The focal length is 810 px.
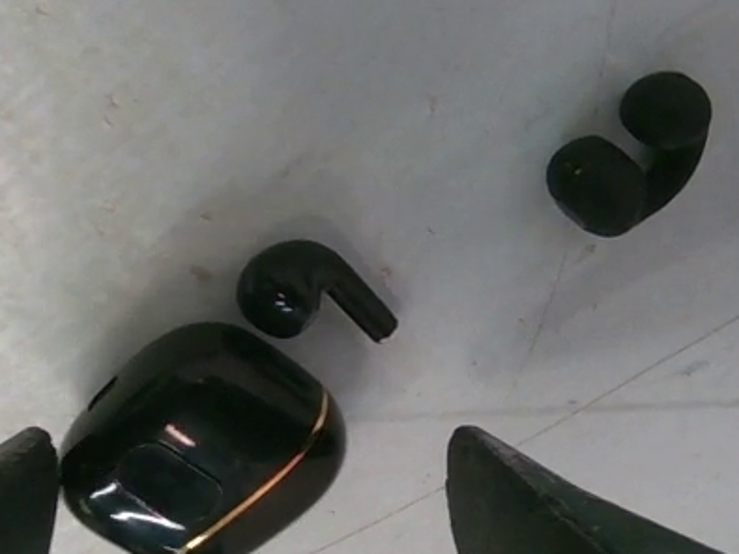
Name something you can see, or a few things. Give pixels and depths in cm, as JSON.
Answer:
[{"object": "glossy black case", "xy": [201, 444], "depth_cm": 13.4}]

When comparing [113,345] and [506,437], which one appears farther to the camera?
[506,437]

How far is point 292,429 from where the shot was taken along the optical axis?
14.0 centimetres

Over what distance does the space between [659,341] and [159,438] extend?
3.90 inches

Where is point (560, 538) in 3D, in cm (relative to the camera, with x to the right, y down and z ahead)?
(2.2, 3.0, 9.5)

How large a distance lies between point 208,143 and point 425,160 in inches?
1.43

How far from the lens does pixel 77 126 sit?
0.127 meters

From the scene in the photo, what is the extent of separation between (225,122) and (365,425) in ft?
0.232

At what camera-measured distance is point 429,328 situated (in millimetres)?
158

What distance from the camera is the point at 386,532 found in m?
0.186

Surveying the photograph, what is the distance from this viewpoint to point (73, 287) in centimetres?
14.1

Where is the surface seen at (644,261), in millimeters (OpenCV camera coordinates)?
(49, -2, 157)

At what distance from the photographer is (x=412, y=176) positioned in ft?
0.462

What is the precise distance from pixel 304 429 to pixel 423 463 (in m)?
0.044

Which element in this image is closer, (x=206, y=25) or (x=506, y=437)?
(x=206, y=25)

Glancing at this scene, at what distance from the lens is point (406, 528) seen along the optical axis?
186mm

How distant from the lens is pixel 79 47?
0.121 m

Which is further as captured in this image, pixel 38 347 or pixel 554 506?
pixel 38 347
